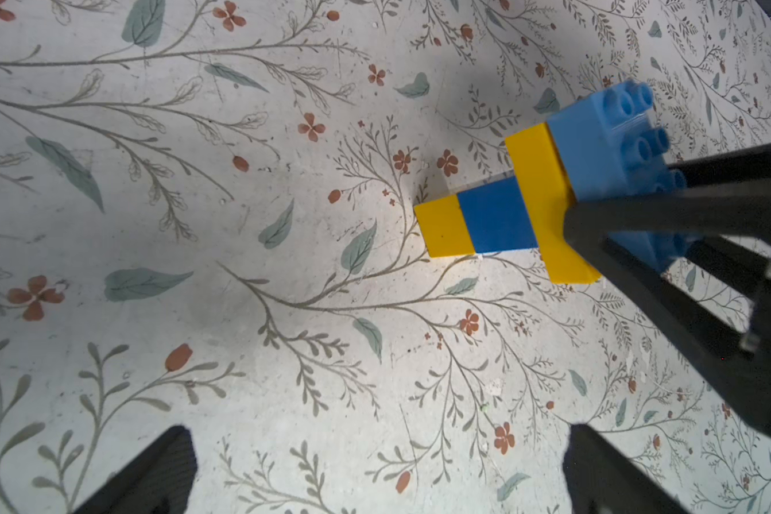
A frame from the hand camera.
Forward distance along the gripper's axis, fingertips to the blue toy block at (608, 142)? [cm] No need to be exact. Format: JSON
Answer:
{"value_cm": 5}
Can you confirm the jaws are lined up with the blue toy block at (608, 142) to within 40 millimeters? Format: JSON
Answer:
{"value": false}
